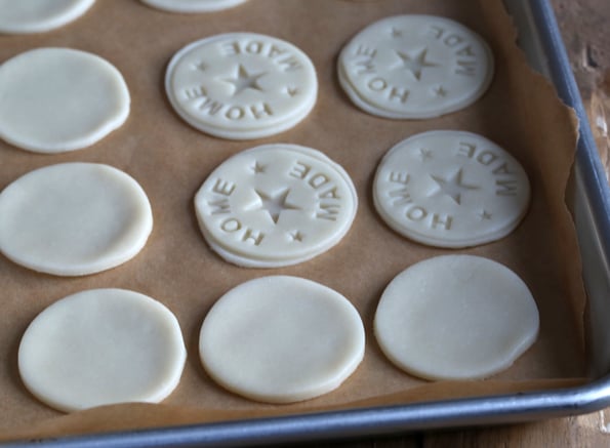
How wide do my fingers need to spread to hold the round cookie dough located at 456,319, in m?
About 0.06 metres.
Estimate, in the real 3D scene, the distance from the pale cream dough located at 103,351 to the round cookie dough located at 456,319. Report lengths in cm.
The distance is about 14 centimetres.
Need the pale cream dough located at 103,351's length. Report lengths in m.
About 0.06 metres.
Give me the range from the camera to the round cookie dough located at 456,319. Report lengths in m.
0.58 metres or so.
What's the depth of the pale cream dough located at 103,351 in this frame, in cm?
It's 58 centimetres away.
